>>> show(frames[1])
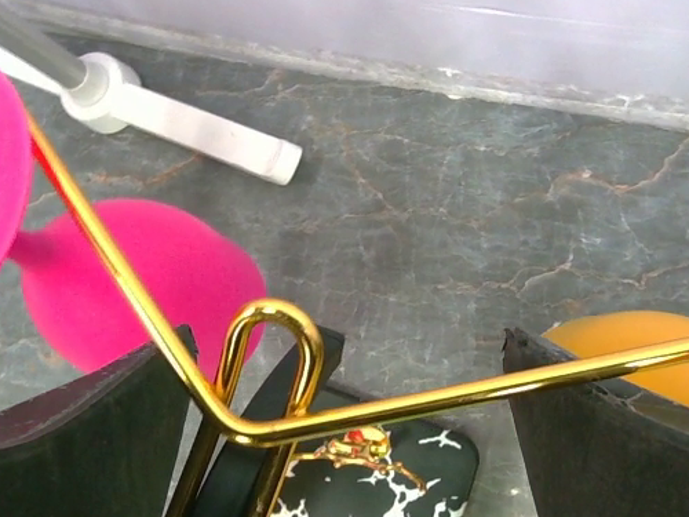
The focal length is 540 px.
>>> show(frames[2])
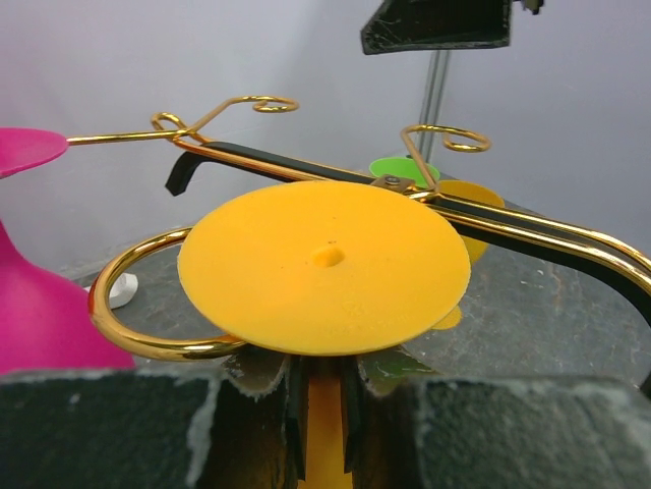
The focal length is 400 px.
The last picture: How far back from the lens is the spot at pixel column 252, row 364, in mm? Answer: Approx. 81 mm
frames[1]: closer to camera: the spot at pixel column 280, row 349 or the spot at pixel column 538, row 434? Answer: The spot at pixel column 538, row 434
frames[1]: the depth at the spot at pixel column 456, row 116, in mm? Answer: Approx. 397 mm
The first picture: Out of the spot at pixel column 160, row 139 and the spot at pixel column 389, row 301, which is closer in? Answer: The spot at pixel column 389, row 301
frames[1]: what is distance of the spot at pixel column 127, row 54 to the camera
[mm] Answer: Approx. 465 mm
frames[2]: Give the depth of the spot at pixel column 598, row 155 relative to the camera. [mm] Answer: Approx. 703 mm
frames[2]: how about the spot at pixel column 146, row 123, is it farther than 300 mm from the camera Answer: Yes
